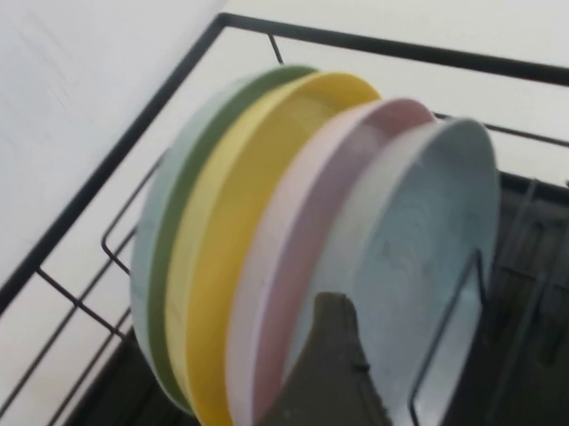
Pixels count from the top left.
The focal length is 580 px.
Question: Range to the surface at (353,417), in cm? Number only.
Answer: 6.8

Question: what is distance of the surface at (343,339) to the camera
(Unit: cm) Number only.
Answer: 9.2

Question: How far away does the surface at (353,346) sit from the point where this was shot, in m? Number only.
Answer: 0.090

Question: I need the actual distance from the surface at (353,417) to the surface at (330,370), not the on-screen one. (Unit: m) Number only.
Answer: 0.014

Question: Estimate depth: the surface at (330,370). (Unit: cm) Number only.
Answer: 8.2

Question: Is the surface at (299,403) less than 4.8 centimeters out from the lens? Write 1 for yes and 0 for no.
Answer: 0

